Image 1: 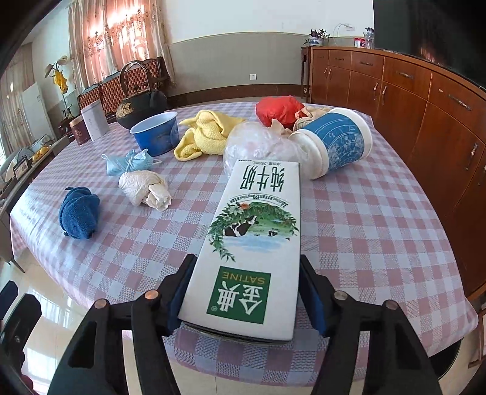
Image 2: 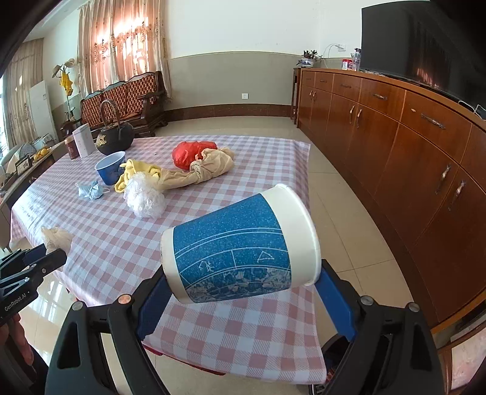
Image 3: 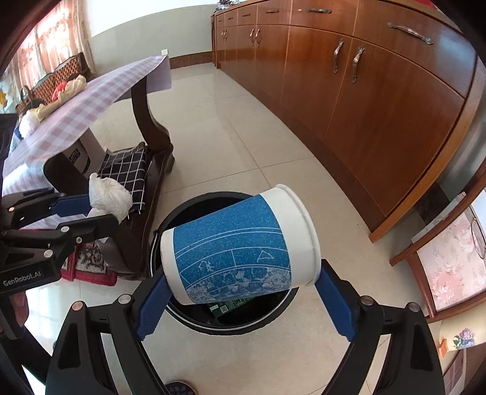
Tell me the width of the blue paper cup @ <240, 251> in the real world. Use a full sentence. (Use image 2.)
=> A grasp on the blue paper cup @ <240, 251> requires a jaw opening of about 5.6 cm.
